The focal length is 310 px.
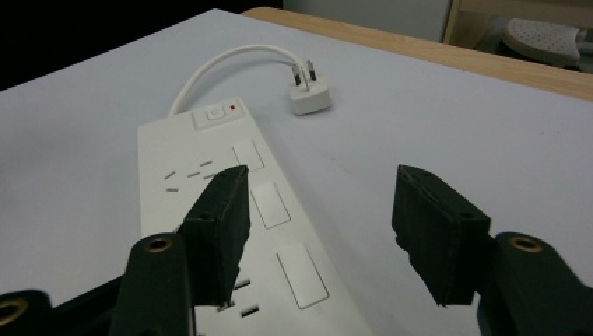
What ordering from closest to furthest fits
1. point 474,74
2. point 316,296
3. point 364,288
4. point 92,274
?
point 316,296, point 364,288, point 92,274, point 474,74

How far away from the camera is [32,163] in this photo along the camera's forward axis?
0.254 m

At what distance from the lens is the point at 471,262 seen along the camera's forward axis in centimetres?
7.0

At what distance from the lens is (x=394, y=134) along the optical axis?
0.768 feet

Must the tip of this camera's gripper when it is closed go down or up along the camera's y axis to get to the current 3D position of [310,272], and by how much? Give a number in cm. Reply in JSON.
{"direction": "down", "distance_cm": 4.0}

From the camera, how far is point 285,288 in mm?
131

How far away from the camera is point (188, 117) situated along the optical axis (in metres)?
0.235

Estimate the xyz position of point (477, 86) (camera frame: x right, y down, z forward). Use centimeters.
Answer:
(16.2, -7.3, 27.0)

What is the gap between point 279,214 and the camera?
0.159 m

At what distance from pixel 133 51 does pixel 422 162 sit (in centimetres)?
39.7

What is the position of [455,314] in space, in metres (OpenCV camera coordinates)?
(0.074, 0.068, 0.140)

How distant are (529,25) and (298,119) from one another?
5.702 feet

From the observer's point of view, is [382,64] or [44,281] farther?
[382,64]

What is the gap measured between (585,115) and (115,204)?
352mm

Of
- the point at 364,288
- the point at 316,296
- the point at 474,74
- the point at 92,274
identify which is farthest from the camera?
the point at 474,74

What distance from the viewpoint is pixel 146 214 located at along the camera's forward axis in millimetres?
169

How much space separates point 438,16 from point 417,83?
45.78 inches

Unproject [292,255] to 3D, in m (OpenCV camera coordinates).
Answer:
(-0.001, 0.041, 0.142)

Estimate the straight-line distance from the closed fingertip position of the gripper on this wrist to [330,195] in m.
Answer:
0.087

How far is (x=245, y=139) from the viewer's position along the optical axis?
20.7 centimetres

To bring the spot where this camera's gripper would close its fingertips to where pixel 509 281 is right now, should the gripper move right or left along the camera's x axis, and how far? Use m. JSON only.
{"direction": "right", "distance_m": 0.032}

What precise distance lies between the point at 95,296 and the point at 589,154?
277mm

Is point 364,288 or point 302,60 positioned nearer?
point 364,288

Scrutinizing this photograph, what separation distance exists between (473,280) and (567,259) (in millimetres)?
127

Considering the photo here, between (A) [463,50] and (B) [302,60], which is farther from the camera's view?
(A) [463,50]

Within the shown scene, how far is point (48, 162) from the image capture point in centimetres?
25.3

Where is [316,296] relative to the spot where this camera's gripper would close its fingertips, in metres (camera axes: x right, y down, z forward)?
(0.000, 0.047, 0.015)
